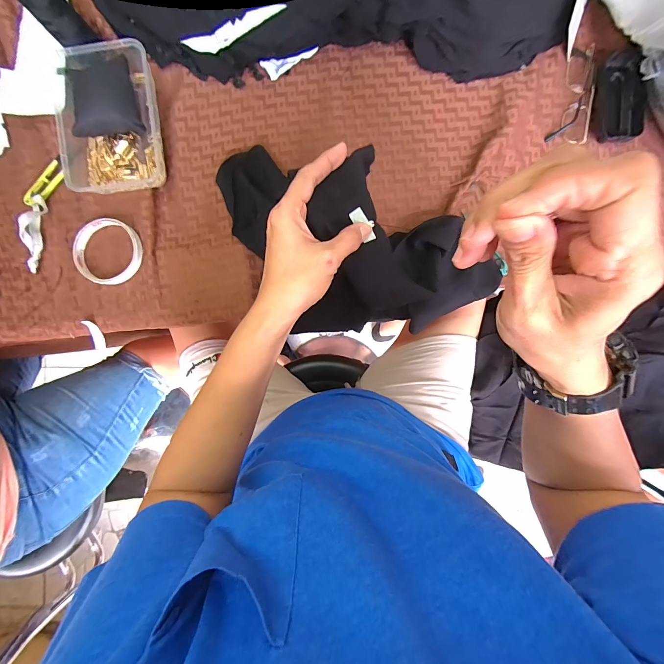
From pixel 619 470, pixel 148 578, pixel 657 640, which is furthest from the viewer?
pixel 619 470

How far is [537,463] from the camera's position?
29.4cm

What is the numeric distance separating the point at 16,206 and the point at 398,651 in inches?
24.50

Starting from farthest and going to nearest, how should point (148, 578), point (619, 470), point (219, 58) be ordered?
point (219, 58), point (619, 470), point (148, 578)

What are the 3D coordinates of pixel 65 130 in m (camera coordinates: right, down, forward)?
(-0.334, -0.252, 0.384)

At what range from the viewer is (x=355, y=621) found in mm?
185

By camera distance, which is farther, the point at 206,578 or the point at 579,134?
the point at 579,134

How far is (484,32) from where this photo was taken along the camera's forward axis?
0.379 meters

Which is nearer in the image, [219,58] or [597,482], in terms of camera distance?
[597,482]

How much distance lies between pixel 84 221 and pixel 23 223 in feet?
0.205

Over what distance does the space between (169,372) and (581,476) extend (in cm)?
67.8

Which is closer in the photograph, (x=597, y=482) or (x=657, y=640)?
(x=657, y=640)

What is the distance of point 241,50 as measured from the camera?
0.383m

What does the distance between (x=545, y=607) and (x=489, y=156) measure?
47.0cm

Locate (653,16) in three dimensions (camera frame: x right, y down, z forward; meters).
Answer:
(0.342, -0.336, 0.325)

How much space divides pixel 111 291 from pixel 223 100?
0.300 m

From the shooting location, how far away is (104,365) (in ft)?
1.990

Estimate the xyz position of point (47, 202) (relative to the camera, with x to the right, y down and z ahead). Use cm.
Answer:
(-37.6, -17.1, 40.4)

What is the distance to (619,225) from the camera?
119 millimetres

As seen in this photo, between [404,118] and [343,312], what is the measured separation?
279 millimetres

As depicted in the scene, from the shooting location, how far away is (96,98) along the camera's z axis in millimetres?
378

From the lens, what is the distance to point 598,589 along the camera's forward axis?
0.197 meters

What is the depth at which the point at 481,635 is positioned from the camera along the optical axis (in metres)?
0.179
